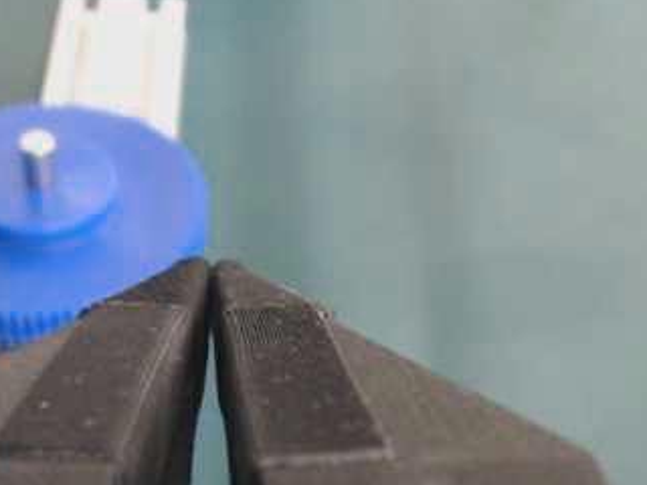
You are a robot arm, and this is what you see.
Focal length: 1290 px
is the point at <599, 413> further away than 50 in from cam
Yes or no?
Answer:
no
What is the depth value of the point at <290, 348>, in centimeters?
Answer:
12.4 cm
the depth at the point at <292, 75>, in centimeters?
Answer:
62.3 cm
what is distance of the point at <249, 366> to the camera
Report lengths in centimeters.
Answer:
12.0 cm
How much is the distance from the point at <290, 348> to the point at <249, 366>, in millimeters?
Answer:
5 mm
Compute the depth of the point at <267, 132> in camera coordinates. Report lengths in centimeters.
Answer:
59.0 cm
